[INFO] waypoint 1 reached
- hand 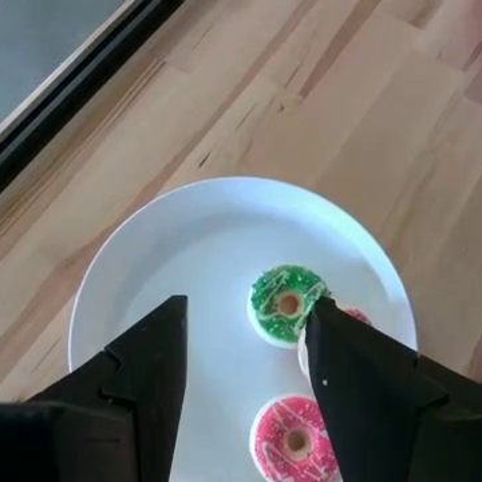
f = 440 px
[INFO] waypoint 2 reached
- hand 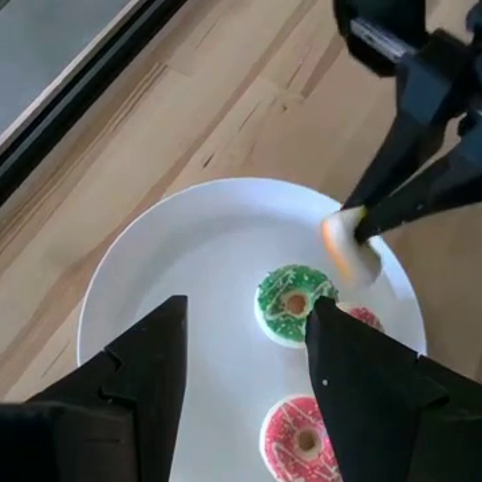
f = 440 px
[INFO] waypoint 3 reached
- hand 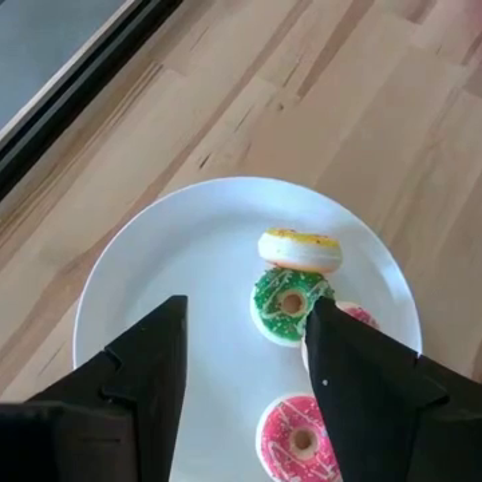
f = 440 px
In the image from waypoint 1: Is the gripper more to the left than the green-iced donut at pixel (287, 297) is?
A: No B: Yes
B: Yes
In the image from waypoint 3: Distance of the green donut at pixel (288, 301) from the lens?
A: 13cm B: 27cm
B: 27cm
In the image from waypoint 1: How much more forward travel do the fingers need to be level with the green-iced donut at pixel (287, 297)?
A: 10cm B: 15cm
B: 15cm
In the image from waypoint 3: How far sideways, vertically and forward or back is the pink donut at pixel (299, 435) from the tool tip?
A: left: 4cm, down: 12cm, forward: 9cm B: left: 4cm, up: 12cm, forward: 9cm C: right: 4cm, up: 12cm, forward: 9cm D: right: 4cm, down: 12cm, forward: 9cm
D: right: 4cm, down: 12cm, forward: 9cm
